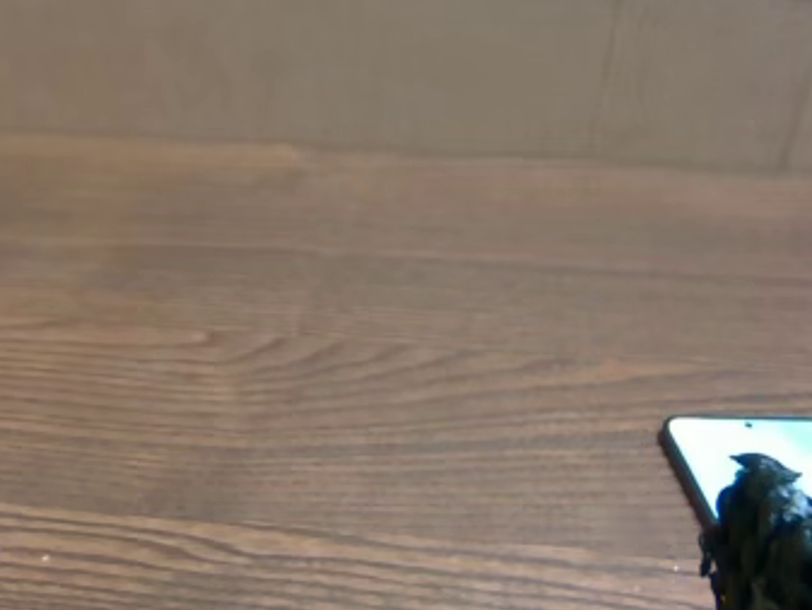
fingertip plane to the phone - 189 millimetres.
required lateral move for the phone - Right.
